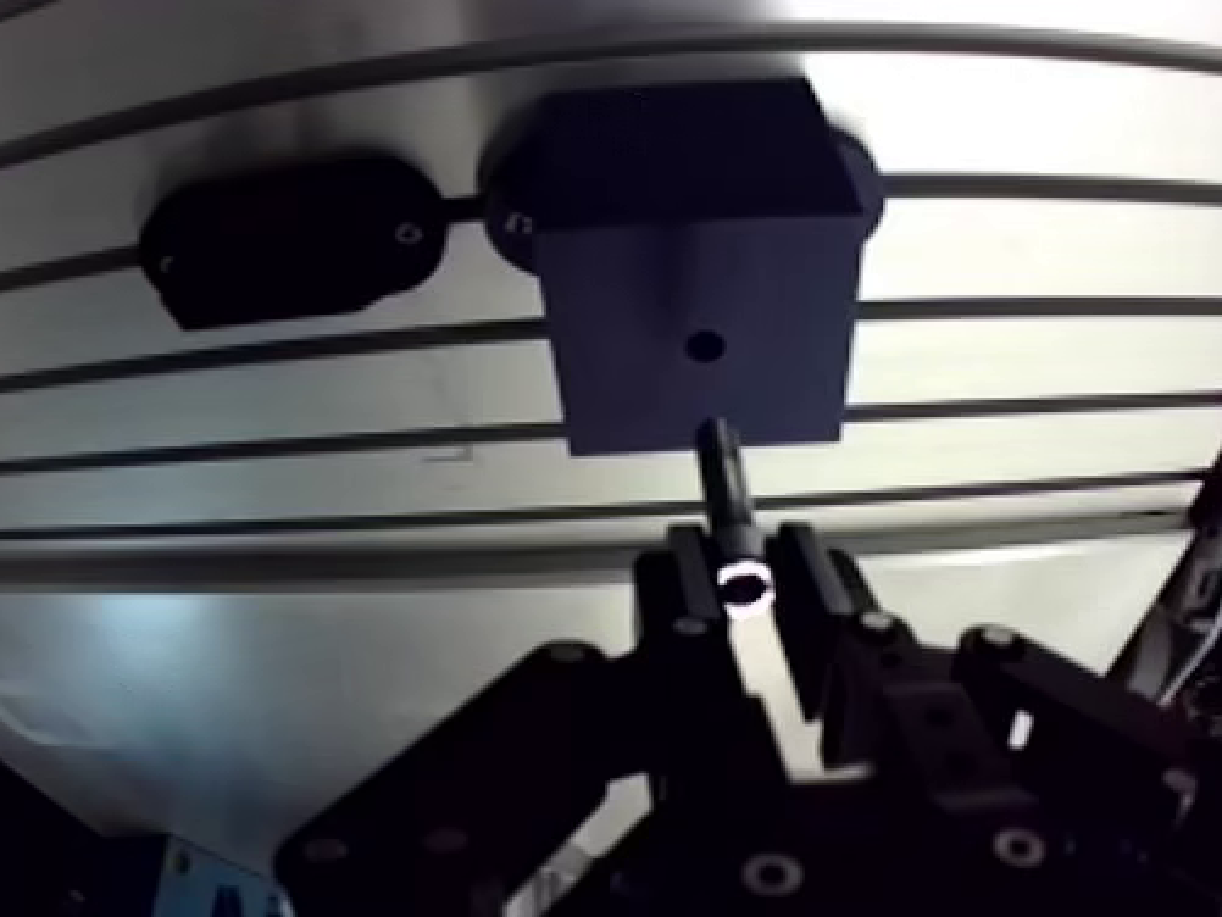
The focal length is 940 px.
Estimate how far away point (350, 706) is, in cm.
50.7
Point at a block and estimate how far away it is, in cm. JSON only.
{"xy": [693, 242], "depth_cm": 20.3}
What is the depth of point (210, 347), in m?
0.321
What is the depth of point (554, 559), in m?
0.407
